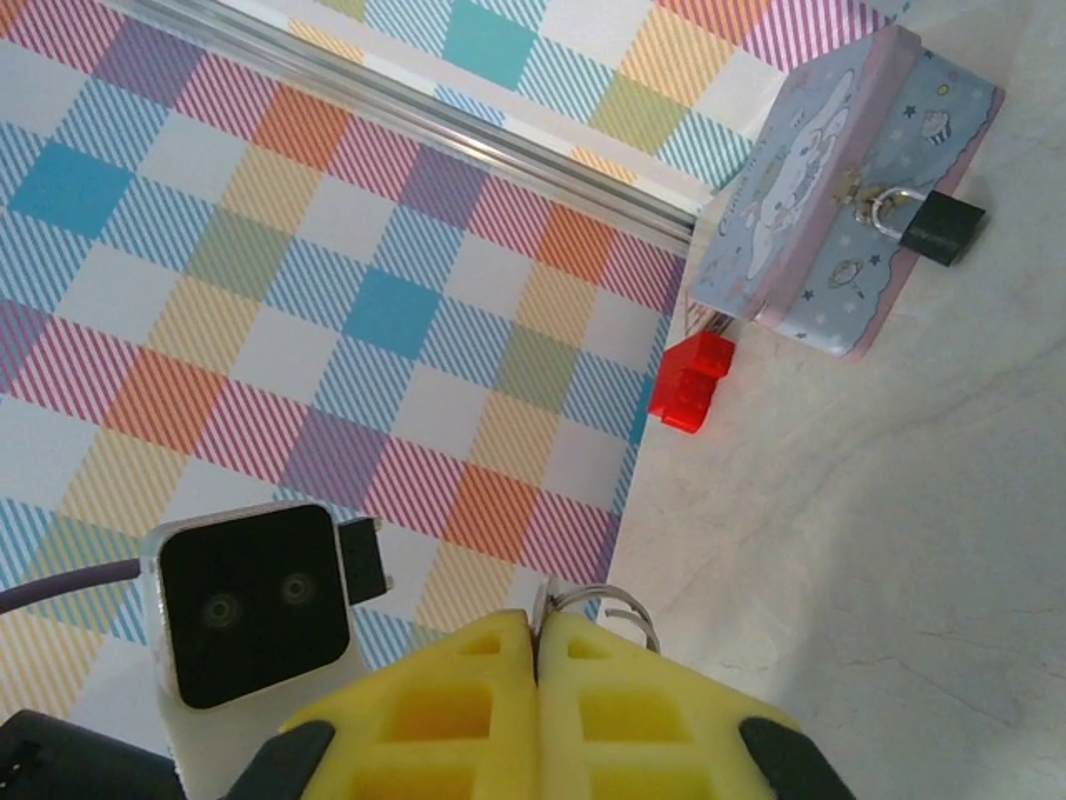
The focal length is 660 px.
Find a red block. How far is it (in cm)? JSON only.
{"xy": [693, 365], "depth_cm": 56.0}
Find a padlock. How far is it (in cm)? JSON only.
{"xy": [941, 229], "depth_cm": 34.1}
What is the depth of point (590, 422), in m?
0.764
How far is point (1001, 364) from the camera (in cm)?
29.8
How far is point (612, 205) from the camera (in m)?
0.822
